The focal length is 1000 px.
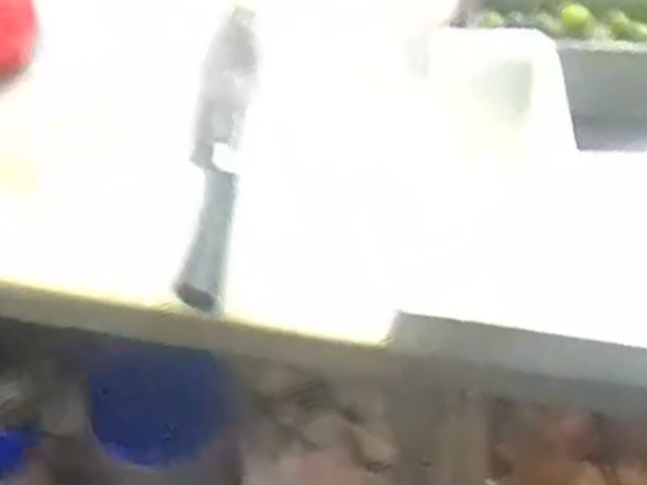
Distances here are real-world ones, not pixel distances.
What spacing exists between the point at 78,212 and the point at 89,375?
0.469 metres

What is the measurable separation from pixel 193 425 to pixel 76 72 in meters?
0.522

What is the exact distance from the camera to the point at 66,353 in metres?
1.068

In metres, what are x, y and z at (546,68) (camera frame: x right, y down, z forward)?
(0.144, -0.113, 0.673)

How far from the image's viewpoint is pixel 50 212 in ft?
2.180

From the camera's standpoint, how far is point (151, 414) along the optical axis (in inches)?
44.31

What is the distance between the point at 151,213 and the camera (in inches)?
26.40

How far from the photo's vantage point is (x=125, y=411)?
111.7 cm

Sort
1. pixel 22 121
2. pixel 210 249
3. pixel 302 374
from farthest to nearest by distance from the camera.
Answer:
pixel 302 374 → pixel 22 121 → pixel 210 249

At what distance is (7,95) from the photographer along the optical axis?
0.713 m

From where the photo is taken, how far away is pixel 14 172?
2.179 feet

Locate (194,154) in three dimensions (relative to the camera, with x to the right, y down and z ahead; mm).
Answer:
(-89, -61, 690)

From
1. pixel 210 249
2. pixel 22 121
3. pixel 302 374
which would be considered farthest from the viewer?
pixel 302 374

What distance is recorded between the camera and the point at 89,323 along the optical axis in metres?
0.661

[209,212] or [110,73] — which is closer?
[209,212]

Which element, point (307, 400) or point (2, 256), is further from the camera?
point (307, 400)

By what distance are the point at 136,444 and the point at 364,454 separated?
260 millimetres

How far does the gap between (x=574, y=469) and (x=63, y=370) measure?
0.564m

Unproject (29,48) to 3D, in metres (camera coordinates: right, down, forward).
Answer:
(-0.221, -0.146, 0.742)

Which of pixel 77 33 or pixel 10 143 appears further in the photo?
pixel 77 33

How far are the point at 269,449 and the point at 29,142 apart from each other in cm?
55.6

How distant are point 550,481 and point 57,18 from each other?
711mm

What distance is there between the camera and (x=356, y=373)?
1109mm
